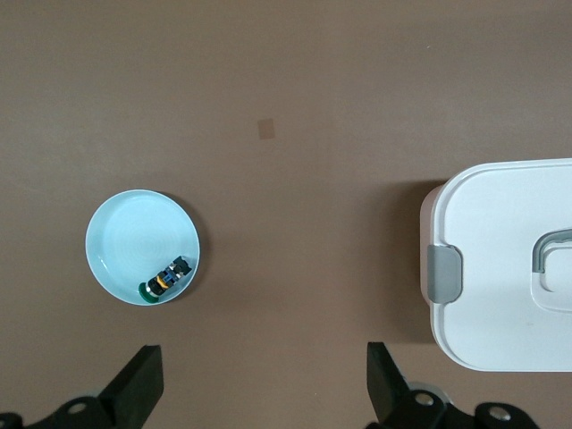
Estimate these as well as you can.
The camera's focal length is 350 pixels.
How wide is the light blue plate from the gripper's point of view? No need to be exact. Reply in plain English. Around 183 millimeters across.
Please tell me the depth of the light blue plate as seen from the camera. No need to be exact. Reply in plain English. Depth: 558 millimeters.
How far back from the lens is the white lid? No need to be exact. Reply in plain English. About 382 millimeters from the camera.
